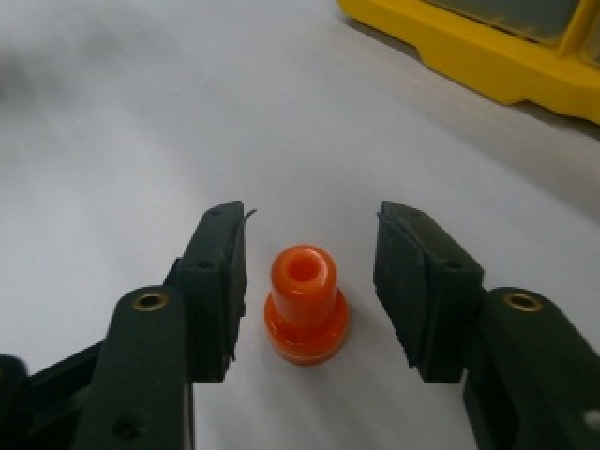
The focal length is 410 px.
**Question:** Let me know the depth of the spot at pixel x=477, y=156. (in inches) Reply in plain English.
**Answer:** Roughly 7.1in.

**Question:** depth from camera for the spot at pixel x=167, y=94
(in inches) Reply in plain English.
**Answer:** The depth is 8.8in.

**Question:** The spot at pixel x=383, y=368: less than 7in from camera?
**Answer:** Yes.

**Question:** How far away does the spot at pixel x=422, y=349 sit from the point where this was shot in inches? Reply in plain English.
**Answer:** It's about 3.1in away.

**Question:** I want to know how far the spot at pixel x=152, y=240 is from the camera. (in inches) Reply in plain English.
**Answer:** It's roughly 6.4in from the lens.

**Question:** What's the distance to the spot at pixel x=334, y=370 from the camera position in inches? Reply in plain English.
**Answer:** 5.0in or so.

